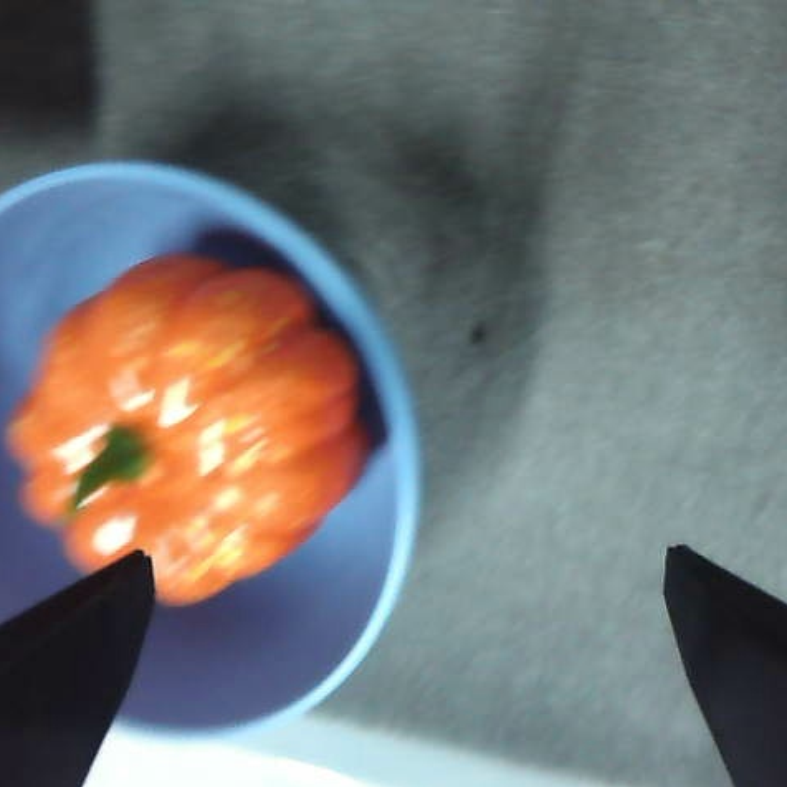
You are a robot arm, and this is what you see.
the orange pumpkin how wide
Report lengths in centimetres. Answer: ~7.8 cm
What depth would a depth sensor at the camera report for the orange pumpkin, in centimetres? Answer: ~16.4 cm
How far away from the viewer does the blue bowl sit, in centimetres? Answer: ~19.5 cm
